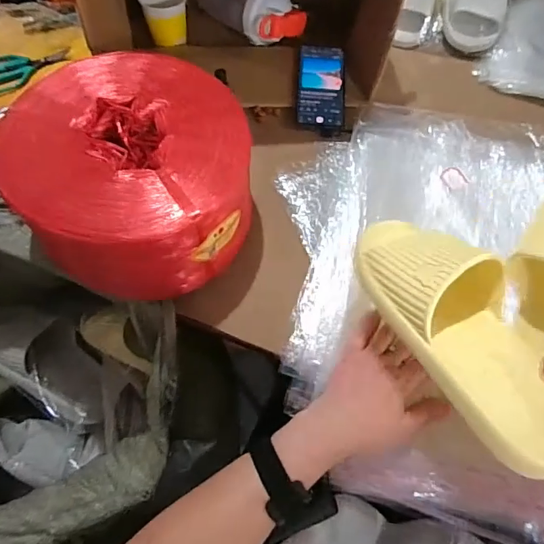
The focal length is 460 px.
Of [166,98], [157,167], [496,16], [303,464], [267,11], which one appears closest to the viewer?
[303,464]

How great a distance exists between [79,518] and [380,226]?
454mm

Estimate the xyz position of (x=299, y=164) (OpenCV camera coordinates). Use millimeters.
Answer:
(40, -152, 631)

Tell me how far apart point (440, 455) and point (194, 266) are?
32.3 centimetres

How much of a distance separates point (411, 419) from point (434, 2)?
0.766 m

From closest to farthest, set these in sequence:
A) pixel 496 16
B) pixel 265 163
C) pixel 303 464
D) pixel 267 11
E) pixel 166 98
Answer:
pixel 303 464 < pixel 166 98 < pixel 265 163 < pixel 267 11 < pixel 496 16

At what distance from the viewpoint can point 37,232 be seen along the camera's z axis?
506 mm

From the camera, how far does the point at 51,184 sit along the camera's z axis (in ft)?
1.601

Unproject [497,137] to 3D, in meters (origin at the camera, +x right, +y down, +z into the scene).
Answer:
(0.335, -0.199, 0.647)

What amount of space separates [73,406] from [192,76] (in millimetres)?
503

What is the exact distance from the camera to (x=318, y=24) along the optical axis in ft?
2.715

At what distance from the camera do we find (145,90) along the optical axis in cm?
54.6

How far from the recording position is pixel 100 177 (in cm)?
50.8

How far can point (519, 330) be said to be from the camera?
15.90 inches

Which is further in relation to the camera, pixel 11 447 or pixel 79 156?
pixel 11 447

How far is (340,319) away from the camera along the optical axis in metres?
0.511

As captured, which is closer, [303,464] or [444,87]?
[303,464]

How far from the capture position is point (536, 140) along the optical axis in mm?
639

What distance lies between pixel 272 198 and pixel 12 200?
0.958 ft

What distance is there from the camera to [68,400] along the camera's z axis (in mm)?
728

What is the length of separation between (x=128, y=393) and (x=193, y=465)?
0.186 meters

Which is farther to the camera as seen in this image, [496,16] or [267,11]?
[496,16]

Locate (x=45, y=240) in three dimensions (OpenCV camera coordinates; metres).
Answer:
(-0.249, -0.036, 0.518)
